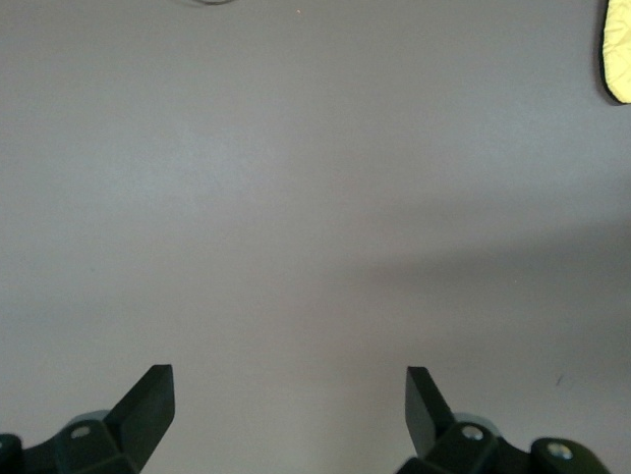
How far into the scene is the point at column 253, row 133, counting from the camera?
Roughly 22.6 in.
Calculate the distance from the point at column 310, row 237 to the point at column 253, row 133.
Roughly 6.8 in.
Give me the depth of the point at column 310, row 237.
Roughly 23.4 in.
